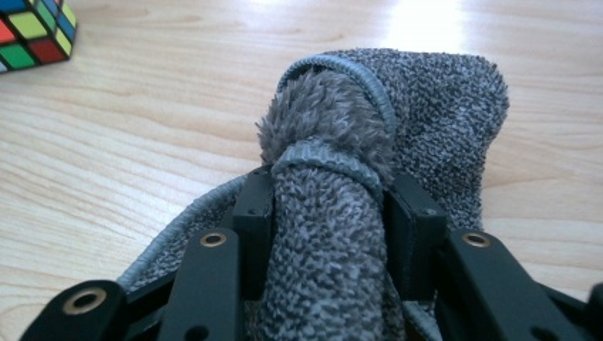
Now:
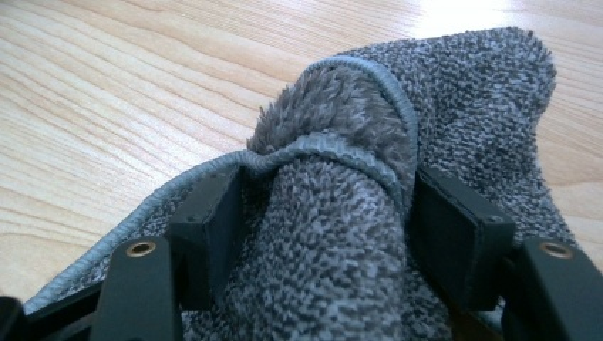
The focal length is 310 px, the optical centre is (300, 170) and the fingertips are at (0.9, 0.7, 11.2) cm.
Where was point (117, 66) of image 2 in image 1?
[97, 148]
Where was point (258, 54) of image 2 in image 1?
[214, 120]
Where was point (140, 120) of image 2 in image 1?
[121, 192]
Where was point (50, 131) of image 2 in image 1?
[46, 213]
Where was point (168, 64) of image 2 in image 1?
[140, 140]
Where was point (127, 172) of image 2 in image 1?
[113, 238]
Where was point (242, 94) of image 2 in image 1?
[203, 157]
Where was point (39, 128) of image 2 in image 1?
[37, 212]
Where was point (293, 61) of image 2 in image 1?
[245, 122]
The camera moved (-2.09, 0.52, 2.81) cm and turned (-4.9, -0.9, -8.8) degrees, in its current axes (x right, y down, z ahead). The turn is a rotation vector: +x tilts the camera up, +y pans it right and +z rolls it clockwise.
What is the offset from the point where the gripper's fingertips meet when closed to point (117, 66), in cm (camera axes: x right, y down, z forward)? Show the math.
Same point in image 1: (97, 148)
Lens distortion: small
Without the rotation = (97, 148) rotated by (4.9, 0.9, 8.8) degrees = (109, 91)
Shift in y = 91 - 66 = 25 px
Pixels from centre = 91 - 170 = -79 px
Depth = (focal length * move down - pixels from centre * move ahead) / shift = (310 * 0.52 - (-79) * 2.81) / 25 = (161.2 - (-221.99)) / 25 = 383.19 / 25 = 15.3 cm
Right of the camera = (x - centre x) * depth / focal length = (117 - 300) * 15.3 / 310 = -9.0 cm
Down from the camera = (y - centre y) * depth / focal length = (66 - 170) * 15.3 / 310 = -5.1 cm
From the fingertips = (right, down, depth) - fingertips = (-9.0, -5.1, 15.3) - (0.9, 0.7, 11.2) = (-9.9, -5.8, 4.1) cm
Would the fingertips close on that exact spot? no
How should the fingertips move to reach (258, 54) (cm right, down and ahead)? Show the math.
Same point in image 1: (214, 120)
Lens distortion: small
Without the rotation = (214, 120) rotated by (4.9, 0.9, 8.8) degrees = (228, 80)
Shift in x = 228 - 258 = -30 px
Pixels from centre = 228 - 300 = -72 px
Depth = (focal length * move right - pixels from centre * move ahead) / shift = (310 * (-2.09) - (-72) * 2.81) / (-30) = (-647.9 - (-202.32)) / (-30) = -445.58 / (-30) = 14.9 cm
Right of the camera = (x - centre x) * depth / focal length = (258 - 300) * 14.9 / 310 = -2.0 cm
Down from the camera = (y - centre y) * depth / focal length = (54 - 170) * 14.9 / 310 = -5.6 cm
From the fingertips = (right, down, depth) - fingertips = (-2.0, -5.6, 14.9) - (0.9, 0.7, 11.2) = (-2.9, -6.3, 3.7) cm
Would the fingertips close on that exact spot? no
